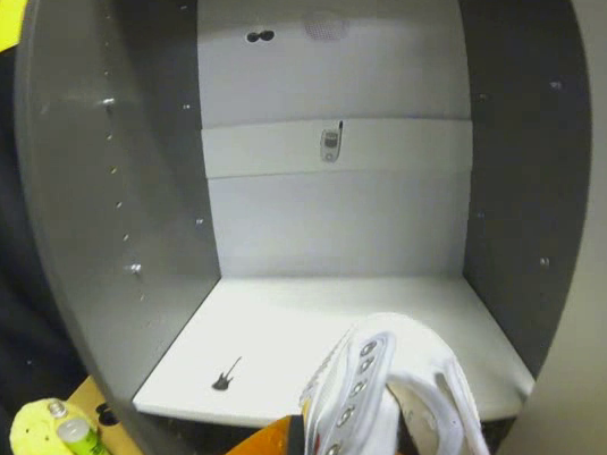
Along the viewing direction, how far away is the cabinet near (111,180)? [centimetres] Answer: 27.0
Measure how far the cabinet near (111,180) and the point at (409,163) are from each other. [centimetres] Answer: 33.6
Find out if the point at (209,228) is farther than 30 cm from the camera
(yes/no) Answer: Yes.
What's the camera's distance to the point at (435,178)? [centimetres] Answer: 44.4
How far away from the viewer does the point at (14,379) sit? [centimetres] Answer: 70.9
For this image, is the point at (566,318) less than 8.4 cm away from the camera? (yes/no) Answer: No.
